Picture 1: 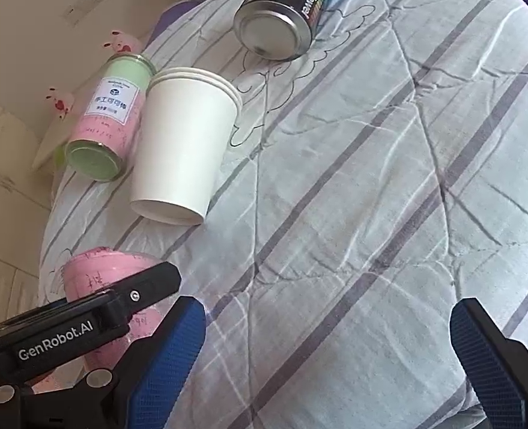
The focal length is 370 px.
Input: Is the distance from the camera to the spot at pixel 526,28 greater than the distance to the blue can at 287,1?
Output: No.
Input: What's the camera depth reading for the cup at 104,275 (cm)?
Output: 17.9
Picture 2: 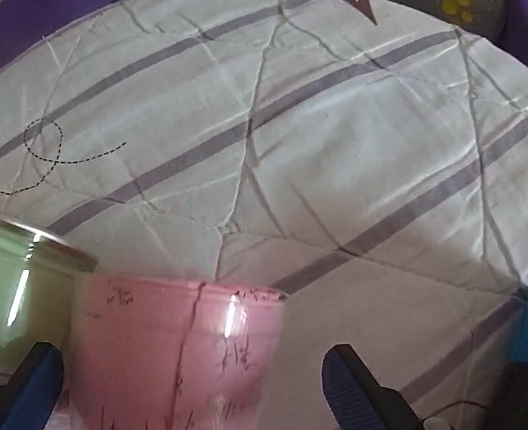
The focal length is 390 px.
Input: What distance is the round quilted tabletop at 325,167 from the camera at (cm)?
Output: 16.4
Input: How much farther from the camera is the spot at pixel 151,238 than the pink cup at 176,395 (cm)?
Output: 7.2
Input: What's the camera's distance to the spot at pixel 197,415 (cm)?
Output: 8.3
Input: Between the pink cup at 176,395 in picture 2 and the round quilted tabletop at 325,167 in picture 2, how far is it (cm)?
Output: 11.2
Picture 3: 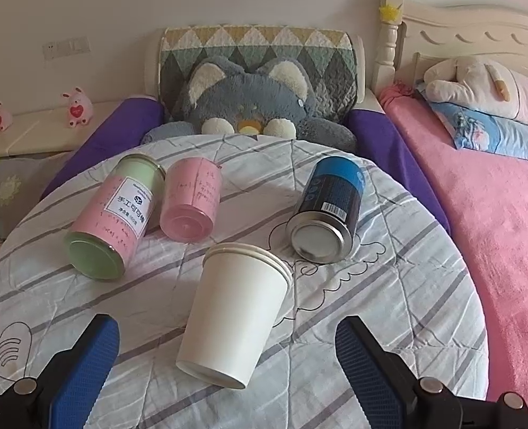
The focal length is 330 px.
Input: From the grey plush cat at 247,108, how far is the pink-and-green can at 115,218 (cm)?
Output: 72.1
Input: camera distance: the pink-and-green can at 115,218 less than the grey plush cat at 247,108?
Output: Yes.
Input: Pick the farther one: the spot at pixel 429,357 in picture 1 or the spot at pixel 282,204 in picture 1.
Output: spot at pixel 282,204 in picture 1
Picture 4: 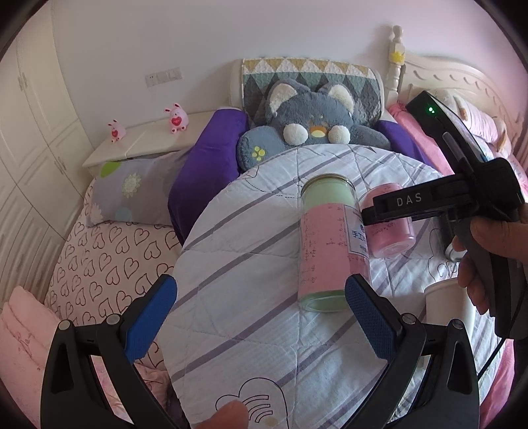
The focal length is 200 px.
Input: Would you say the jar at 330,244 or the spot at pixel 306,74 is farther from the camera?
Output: spot at pixel 306,74
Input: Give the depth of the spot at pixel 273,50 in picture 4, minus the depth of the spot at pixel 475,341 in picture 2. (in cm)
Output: 63.6
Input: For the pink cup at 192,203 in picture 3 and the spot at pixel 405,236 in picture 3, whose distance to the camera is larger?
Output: spot at pixel 405,236 in picture 3
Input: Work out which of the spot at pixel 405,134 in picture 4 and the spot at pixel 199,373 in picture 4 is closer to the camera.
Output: spot at pixel 199,373 in picture 4
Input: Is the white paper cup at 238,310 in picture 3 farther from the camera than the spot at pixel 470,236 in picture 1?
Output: Yes.
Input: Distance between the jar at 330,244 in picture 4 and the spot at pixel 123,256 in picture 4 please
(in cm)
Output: 86.8
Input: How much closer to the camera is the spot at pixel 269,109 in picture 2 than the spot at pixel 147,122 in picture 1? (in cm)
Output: 7.0
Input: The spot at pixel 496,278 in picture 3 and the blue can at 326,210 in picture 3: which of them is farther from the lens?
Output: spot at pixel 496,278 in picture 3
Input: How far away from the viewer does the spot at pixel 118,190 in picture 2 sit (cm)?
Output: 16.1
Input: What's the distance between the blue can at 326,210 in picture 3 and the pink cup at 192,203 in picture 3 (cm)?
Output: 12.4
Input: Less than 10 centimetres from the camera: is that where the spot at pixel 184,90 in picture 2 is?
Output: No.
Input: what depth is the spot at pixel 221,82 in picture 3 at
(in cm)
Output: 92.3
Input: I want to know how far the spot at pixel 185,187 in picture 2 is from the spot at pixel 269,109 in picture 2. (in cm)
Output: 5.3
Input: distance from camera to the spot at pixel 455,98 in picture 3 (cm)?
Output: 91.5
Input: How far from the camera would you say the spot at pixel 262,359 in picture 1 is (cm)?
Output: 17.8
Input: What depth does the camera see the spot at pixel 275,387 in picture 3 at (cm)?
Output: 22.0
